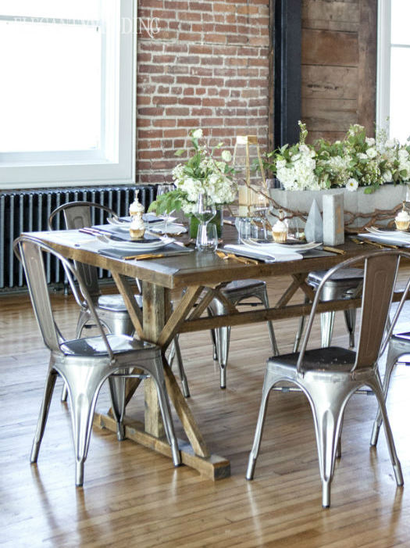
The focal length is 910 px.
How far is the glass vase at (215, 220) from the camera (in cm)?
390.6
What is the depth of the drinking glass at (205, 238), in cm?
374.6
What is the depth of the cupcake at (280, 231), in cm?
375.2
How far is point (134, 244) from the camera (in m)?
3.658
